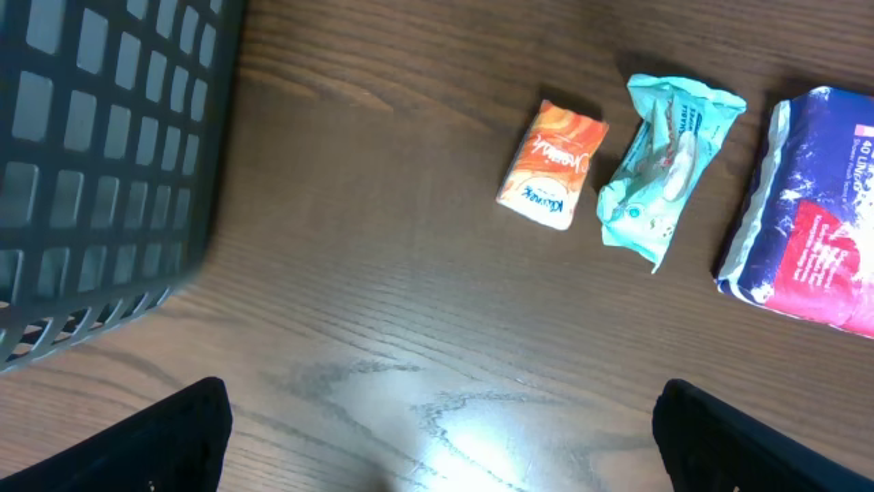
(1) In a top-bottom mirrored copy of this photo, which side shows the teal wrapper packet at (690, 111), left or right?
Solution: Right.
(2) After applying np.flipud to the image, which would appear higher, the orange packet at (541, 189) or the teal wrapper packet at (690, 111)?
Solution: The orange packet.
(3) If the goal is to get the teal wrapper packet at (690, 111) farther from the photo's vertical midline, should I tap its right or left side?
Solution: Left.
